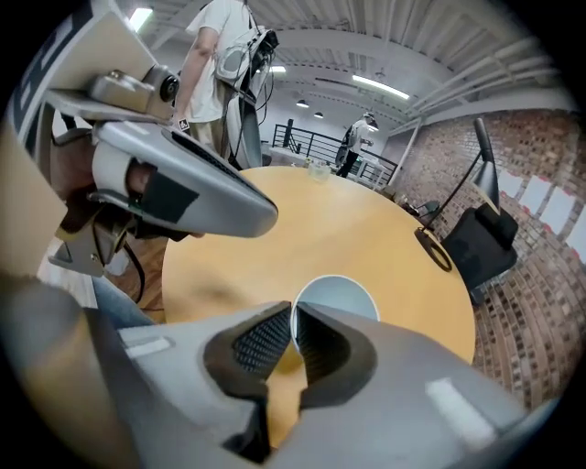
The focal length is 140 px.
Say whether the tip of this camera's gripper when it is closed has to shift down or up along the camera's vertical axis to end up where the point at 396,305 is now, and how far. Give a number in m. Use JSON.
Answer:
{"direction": "down", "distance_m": 0.087}

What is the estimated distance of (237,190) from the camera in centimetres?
6.8

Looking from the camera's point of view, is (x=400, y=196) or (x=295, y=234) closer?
(x=295, y=234)

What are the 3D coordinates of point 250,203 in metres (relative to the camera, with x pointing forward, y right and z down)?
(0.075, -0.024, -0.017)

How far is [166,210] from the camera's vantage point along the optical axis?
0.050 metres

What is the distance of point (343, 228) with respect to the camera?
36.7 cm

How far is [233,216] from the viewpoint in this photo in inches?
2.85

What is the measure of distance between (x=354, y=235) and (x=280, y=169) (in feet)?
1.581

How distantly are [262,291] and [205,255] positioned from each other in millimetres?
120

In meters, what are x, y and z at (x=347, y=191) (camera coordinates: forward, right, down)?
(0.613, 0.253, -0.196)

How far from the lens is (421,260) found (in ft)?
1.120

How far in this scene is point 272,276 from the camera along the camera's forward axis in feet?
0.712

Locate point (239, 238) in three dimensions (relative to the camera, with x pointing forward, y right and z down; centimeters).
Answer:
(26.0, -10.7, 1.1)

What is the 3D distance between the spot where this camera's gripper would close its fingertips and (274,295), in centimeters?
9.7

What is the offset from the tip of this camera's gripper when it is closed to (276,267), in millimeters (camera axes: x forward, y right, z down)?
(126, -22, 5)

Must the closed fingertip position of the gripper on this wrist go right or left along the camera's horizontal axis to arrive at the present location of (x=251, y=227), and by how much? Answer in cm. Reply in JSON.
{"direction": "left", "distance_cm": 2.0}

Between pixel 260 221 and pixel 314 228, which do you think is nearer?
pixel 260 221

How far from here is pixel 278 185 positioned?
0.487 meters

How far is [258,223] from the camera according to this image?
3.40 inches

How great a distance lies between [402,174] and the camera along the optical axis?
3.151m

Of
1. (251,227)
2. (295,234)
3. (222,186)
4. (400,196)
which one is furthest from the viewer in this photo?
(400,196)

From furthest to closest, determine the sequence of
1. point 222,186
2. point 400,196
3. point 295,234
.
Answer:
point 400,196 → point 295,234 → point 222,186

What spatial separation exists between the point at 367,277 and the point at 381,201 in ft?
1.856

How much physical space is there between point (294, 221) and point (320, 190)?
271 mm

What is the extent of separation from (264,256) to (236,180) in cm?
18.4

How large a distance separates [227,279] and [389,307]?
0.288 metres

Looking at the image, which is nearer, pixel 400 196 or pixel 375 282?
pixel 375 282
